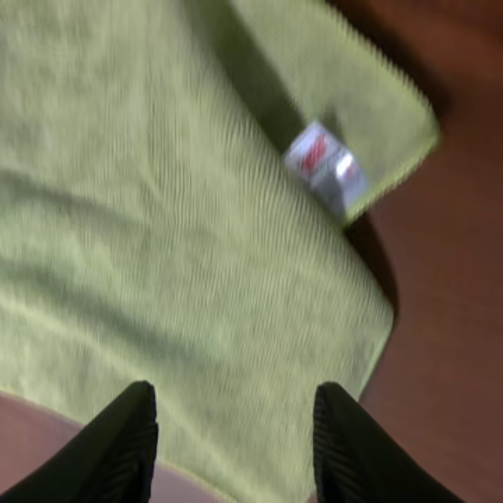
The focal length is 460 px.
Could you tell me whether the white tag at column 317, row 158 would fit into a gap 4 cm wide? Yes.
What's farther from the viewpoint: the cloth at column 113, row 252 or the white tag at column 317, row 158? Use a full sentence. For the cloth at column 113, row 252 versus the white tag at column 317, row 158, the deeper object is the cloth.
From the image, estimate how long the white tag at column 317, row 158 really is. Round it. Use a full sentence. In real life, the white tag at column 317, row 158 is about 4 cm long.
